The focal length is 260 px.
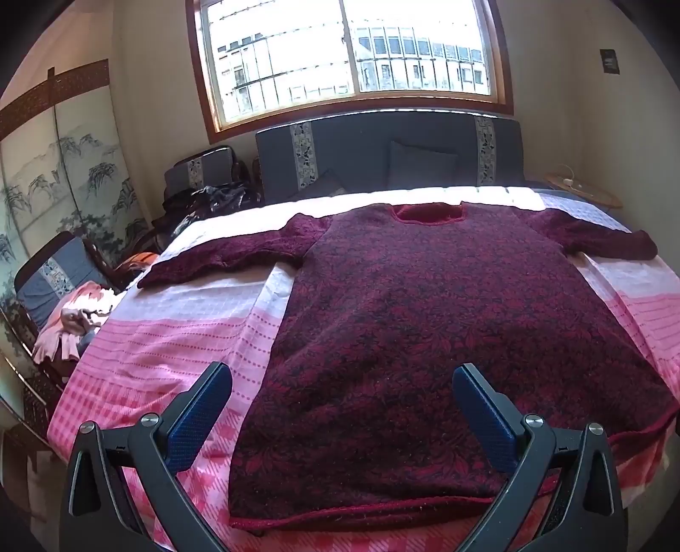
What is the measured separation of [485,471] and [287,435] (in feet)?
0.496

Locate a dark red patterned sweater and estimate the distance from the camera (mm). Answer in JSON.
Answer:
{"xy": [425, 331], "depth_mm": 242}

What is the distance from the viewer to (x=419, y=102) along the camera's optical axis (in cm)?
121.2

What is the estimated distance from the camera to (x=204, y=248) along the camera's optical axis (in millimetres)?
499

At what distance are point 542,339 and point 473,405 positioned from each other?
0.603 ft

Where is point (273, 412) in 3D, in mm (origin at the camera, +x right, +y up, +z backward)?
(-54, -100, -188)

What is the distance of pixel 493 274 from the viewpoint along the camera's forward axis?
0.301 m

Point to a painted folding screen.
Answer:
(55, 178)

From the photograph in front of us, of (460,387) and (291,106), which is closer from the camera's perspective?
(460,387)

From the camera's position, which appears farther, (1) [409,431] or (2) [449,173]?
(2) [449,173]

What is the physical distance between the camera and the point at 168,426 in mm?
60

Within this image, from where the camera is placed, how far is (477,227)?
420 mm

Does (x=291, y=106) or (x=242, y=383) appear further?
(x=291, y=106)

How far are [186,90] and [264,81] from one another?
1.800 feet

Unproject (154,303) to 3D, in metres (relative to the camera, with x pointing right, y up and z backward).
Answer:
(-0.348, -0.030, -0.399)

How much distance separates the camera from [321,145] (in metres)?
1.273

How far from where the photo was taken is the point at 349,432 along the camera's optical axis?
17.9 centimetres

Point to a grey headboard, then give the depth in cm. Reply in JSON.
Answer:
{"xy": [383, 157], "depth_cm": 125.7}

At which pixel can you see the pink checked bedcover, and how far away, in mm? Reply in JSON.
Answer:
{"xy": [170, 361], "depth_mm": 281}

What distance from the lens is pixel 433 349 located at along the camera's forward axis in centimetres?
22.4

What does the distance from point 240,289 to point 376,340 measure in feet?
0.805
